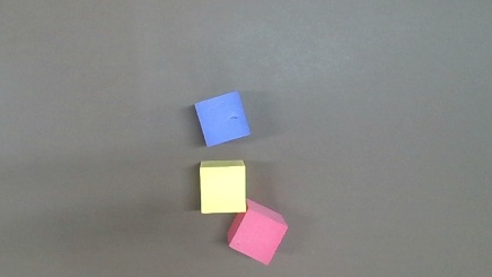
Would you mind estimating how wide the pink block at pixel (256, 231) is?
Around 66 mm.
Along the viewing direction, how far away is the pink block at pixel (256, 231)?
Around 586 mm.
